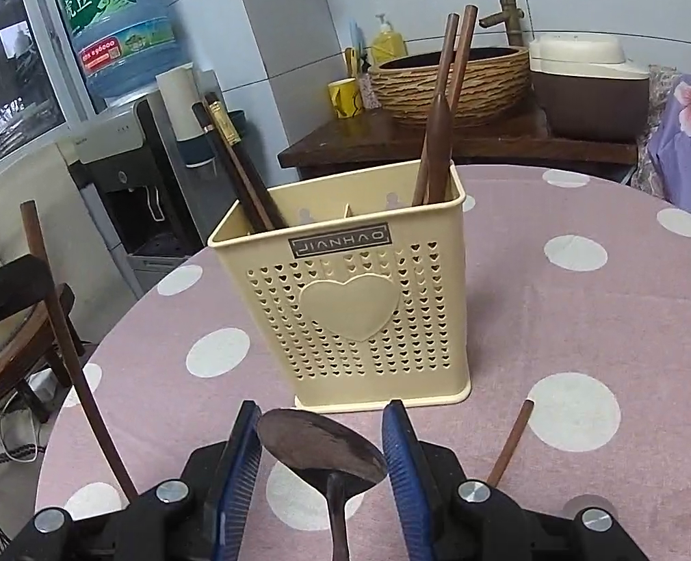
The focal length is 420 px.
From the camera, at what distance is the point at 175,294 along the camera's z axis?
0.521 m

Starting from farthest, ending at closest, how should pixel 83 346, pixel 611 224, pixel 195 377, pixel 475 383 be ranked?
1. pixel 83 346
2. pixel 611 224
3. pixel 195 377
4. pixel 475 383

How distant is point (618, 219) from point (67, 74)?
1333mm

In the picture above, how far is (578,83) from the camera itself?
574 millimetres

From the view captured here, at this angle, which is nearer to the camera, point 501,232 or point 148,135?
point 501,232

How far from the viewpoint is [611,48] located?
1.735ft

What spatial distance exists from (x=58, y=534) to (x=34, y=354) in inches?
23.94

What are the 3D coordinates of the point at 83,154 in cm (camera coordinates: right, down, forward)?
(-69.2, -34.8, 93.1)

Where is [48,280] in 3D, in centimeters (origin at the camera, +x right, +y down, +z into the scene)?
(-11.5, -0.2, 13.4)

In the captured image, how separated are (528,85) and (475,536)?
934 millimetres

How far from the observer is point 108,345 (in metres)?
0.460

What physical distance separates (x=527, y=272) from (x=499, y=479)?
0.734 feet

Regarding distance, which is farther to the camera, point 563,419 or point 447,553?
point 563,419

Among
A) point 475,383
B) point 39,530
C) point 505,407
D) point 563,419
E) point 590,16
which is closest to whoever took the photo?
point 39,530

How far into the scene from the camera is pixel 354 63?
113.9 centimetres

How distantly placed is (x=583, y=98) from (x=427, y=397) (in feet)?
1.998

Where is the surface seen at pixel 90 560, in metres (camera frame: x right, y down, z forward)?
(-0.050, 0.055, 0.057)

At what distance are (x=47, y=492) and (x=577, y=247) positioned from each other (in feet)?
1.915

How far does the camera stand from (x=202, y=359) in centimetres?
39.5

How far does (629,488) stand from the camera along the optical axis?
0.191 meters

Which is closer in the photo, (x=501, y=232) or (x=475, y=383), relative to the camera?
(x=475, y=383)

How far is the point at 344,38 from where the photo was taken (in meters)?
1.167

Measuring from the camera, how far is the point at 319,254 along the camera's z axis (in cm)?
22.4
